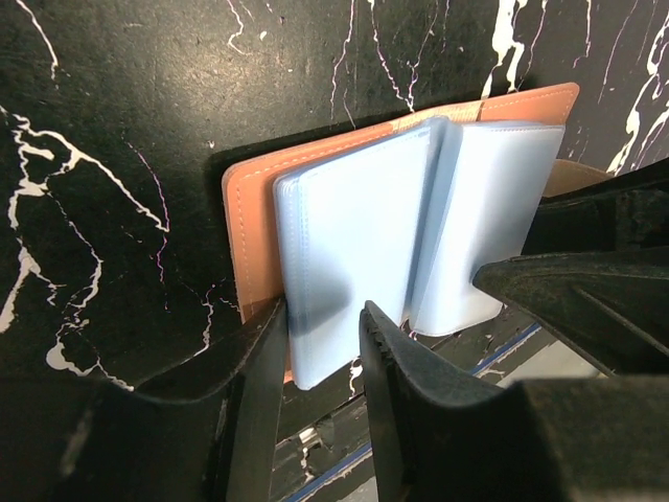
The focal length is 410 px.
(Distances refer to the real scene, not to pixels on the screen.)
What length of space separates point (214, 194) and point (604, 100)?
8.39 inches

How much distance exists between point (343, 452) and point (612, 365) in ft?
0.558

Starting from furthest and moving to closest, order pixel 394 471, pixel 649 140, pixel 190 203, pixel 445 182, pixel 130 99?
pixel 649 140 > pixel 445 182 > pixel 190 203 > pixel 130 99 > pixel 394 471

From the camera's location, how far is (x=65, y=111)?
8.4 cm

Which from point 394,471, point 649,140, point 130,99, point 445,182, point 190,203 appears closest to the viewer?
point 394,471

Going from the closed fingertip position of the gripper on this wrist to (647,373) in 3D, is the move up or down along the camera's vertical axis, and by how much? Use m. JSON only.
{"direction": "down", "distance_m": 0.029}

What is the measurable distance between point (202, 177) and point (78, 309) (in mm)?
48

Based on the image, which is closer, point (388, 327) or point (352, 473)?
point (388, 327)

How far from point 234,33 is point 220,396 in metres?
0.080

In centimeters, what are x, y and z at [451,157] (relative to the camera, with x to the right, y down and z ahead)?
(4.3, -3.4, 14.3)

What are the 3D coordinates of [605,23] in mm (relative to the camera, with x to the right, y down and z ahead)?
(122, -101, 177)

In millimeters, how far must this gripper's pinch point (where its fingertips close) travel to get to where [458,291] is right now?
66

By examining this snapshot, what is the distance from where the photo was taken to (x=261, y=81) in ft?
0.343

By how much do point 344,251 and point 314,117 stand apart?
4.4 cm

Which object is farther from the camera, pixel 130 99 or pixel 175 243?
pixel 175 243

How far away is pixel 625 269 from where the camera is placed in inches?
5.59

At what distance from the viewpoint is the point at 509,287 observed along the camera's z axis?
169 millimetres

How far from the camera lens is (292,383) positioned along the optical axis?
7.30 inches

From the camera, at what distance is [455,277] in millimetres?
172

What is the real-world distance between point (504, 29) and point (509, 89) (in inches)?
1.01

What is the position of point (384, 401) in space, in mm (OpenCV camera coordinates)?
(11, 28, 78)

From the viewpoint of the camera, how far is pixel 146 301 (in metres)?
0.119

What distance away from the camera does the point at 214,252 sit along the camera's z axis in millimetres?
124

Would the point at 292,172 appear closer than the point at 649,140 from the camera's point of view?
Yes

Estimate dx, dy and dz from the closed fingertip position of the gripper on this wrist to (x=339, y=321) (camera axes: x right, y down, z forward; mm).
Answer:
(6, 7, 6)

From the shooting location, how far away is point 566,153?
22.0 cm

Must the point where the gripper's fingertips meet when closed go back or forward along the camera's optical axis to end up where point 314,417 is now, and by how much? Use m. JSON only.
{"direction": "forward", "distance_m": 0.065}
